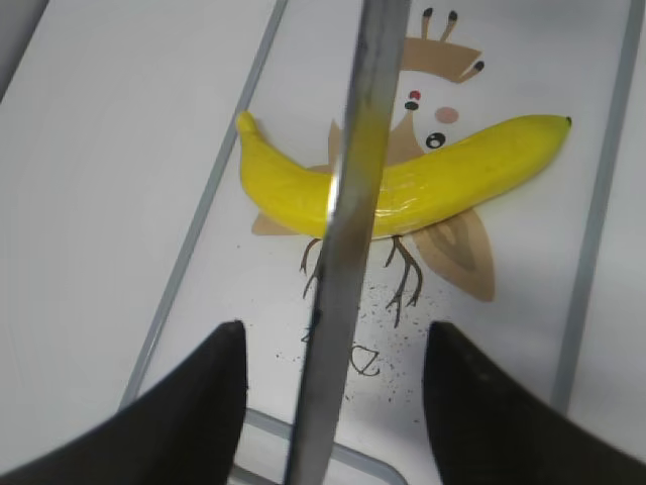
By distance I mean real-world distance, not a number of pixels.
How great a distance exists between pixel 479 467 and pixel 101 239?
298 mm

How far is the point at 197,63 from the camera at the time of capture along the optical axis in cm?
34.4

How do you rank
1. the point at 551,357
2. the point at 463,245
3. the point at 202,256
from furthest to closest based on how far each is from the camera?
1. the point at 202,256
2. the point at 463,245
3. the point at 551,357

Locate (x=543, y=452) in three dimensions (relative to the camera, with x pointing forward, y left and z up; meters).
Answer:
(0.068, -0.030, -0.031)

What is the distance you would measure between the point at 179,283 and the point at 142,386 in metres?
0.06

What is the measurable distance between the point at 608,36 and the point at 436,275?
17.2 cm

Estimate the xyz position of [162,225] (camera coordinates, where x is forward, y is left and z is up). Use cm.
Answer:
(31.7, 10.5, 0.1)

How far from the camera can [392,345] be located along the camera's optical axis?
0.27 m

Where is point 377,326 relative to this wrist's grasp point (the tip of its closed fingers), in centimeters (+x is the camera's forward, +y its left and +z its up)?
(14.9, -2.6, -2.2)

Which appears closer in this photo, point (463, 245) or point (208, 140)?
point (463, 245)

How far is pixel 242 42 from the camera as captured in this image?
341 mm

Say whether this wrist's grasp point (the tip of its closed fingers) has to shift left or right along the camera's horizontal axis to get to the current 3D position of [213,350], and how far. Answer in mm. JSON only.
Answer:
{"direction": "left", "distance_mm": 25}

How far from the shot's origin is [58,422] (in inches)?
11.68

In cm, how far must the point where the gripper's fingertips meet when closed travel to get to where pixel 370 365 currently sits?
15.2

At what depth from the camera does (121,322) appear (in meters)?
0.30

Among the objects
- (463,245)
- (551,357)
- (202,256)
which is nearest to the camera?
(551,357)

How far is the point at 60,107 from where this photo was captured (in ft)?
1.18

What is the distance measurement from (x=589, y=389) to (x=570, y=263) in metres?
0.06

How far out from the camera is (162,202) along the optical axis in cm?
32.2

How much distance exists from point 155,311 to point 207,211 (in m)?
0.07

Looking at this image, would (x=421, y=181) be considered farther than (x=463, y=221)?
No

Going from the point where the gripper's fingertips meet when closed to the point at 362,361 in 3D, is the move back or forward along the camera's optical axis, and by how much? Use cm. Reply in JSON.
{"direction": "forward", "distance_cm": 14.6}

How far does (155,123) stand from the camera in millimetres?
338

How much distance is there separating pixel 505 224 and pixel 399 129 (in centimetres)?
8.3

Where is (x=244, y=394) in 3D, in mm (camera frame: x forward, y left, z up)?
(117, 19, -39)

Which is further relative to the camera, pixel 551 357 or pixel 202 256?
pixel 202 256

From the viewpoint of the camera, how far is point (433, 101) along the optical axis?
0.30m
